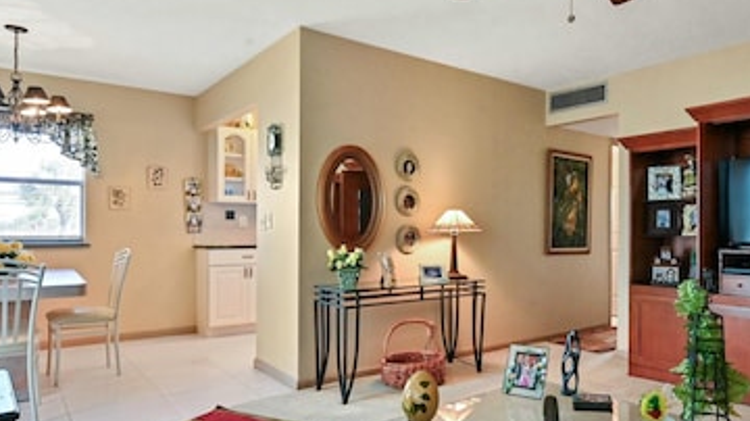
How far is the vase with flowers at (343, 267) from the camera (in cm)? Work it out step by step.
Edges: (345, 243), (345, 291)
Actual size ≈ 32.9 cm
Size in pixels = 291 − 243 = 48 px
Focal length ≈ 580 px
Distance = focal length × actual size ÷ size in pixels = 580 × 32.9 ÷ 48 = 397.5 cm
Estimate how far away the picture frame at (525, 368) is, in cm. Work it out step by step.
Edges: (525, 344), (525, 397)
Actual size ≈ 22.7 cm
Size in pixels = 397 − 344 = 53 px
Distance = focal length × actual size ÷ size in pixels = 580 × 22.7 ÷ 53 = 248.4 cm
